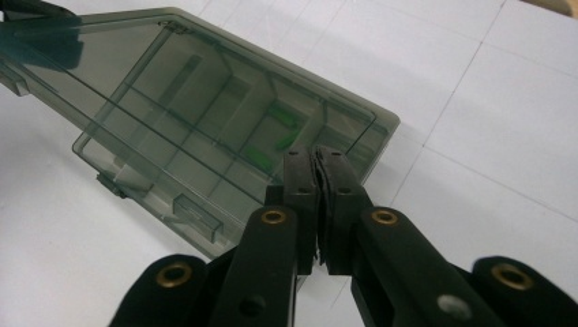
1. Guess how far point 539,75 is from the lens. Use inches. No need to be exact.
~9 inches
2. What is the depth value of point 105,282 in inches? No need to be exact.
~9 inches
3. i need the depth for point 525,53
Use inches. No need to be exact.
~9 inches
4. Depth reading at point 241,71 in inches? No need to be exact.
~10 inches
5. What's the distance between point 525,53 and point 241,71 in inches? No need to be exact.
~9 inches
6. Of the two, point 374,278 and point 252,42, which one is farther back?
point 252,42
7. Give the depth of point 352,177 relative to the camera. Use inches. No need to be exact.
~4 inches
